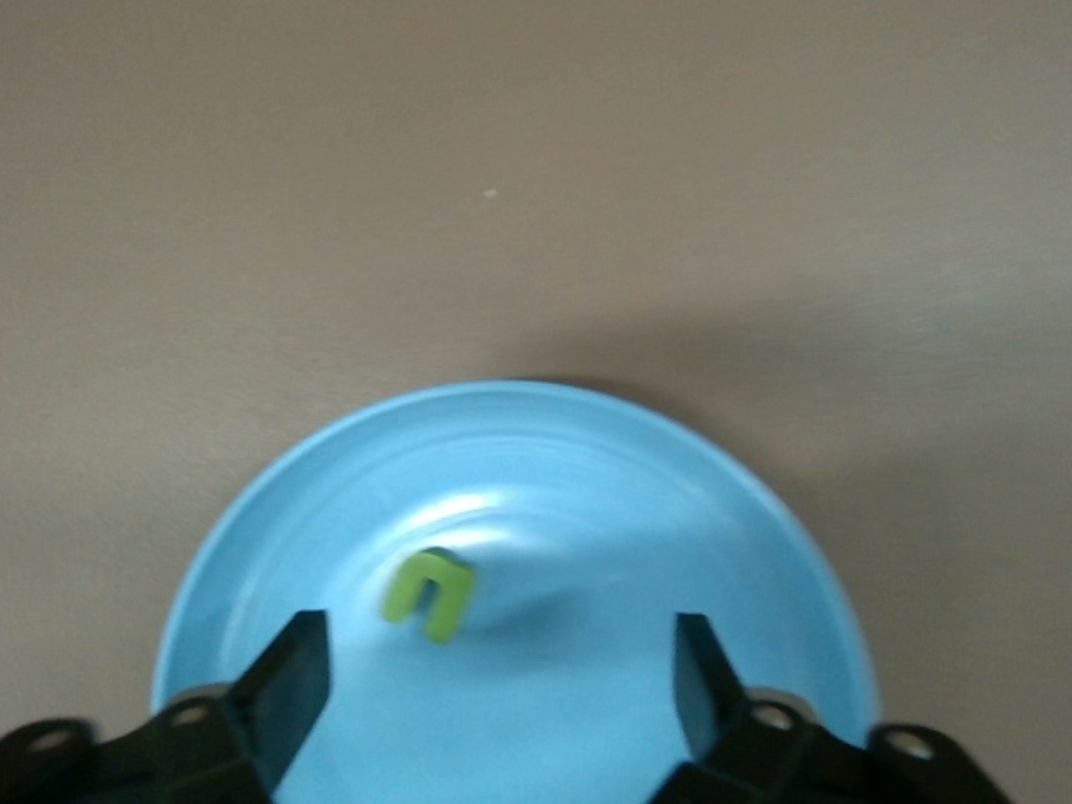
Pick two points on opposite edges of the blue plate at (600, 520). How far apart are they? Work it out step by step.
Real span ≈ 18.2 cm
Edges: (180, 592), (841, 592)
Apparent span = 841 − 180 = 661 px
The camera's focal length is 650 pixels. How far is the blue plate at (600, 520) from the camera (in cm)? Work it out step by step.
Distance from the camera = focal length × real span ÷ apparent span = 650 × 18.2 ÷ 661 = 17.9 cm
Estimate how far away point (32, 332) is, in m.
0.212
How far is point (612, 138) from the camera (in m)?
0.203
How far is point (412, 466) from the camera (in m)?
0.194
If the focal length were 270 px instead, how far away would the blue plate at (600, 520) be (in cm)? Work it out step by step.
Distance from the camera = focal length × real span ÷ apparent span = 270 × 18.2 ÷ 661 = 7.4 cm
